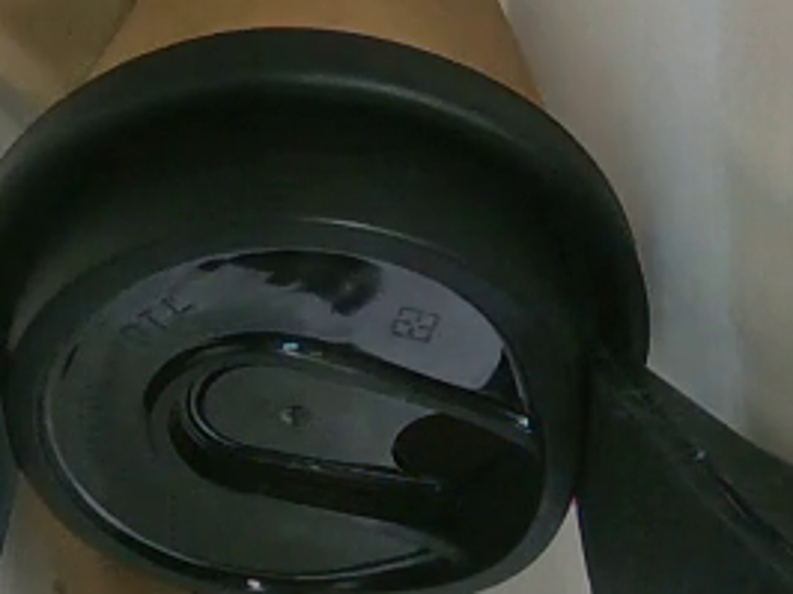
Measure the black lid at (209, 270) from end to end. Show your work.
True span ~ 7.4 cm
Opposite edges: (1, 166), (580, 456)
Span in pixels = sqrt((580 - 1)**2 + (456 - 166)**2) = 648 px
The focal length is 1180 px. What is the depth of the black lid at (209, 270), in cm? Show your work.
Distance from the camera = focal length * true span / span in pixels = 1180 * 7.4 / 648 = 13.5 cm
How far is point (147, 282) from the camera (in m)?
0.13
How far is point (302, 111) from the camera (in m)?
0.13
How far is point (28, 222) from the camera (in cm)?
13.7
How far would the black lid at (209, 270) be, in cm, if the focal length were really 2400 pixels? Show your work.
Distance from the camera = focal length * true span / span in pixels = 2400 * 7.4 / 648 = 27.4 cm
